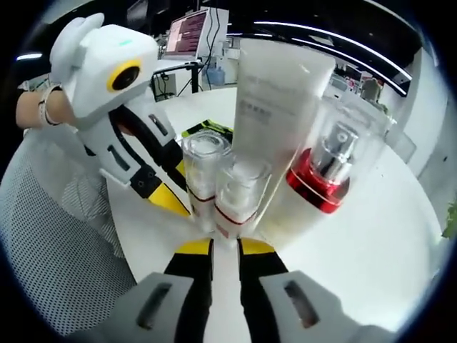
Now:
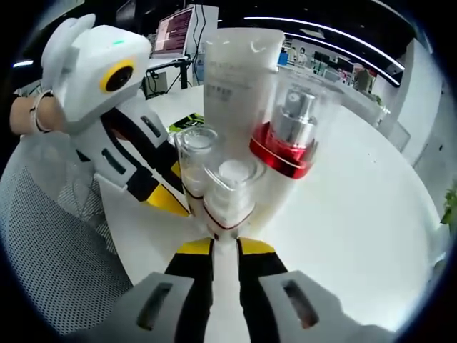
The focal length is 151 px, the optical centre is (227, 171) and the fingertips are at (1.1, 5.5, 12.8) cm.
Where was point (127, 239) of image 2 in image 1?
[131, 237]
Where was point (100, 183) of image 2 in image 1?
[106, 181]
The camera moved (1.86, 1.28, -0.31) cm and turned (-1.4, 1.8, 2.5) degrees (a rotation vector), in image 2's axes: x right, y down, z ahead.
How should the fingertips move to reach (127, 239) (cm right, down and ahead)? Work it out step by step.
Same point in image 1: (131, 237)
Lens distortion: too large to triangulate
Estimated depth ≈ 14.5 cm
Right of the camera ≈ -12.5 cm
Down from the camera ≈ 8.5 cm
Offset = (right, down, depth) - fingertips = (-12.5, 8.5, 14.5) - (1.1, 5.5, 12.8) = (-13.6, 3.0, 1.7) cm
Between the fingers? no
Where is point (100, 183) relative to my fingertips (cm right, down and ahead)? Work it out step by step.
Same point in image 1: (106, 181)
Lens distortion: too large to triangulate
Estimated depth ≈ 19.6 cm
Right of the camera ≈ -22.4 cm
Down from the camera ≈ 2.1 cm
Offset = (right, down, depth) - fingertips = (-22.4, 2.1, 19.6) - (1.1, 5.5, 12.8) = (-23.5, -3.4, 6.8) cm
Between the fingers? no
